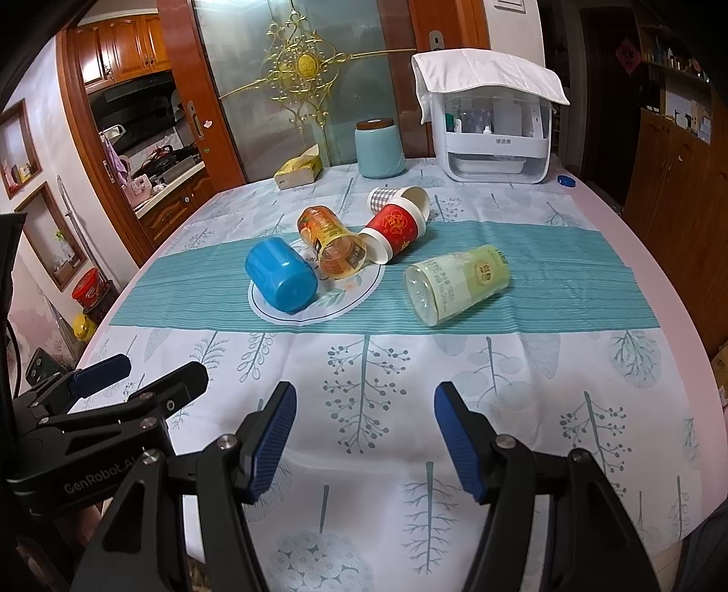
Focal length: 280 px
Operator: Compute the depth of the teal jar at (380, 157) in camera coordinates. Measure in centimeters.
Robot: 55.2 centimeters
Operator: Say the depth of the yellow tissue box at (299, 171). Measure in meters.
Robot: 0.624 meters
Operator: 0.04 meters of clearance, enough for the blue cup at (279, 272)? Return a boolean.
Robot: false
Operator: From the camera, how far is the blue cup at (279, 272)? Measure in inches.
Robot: 12.3 inches
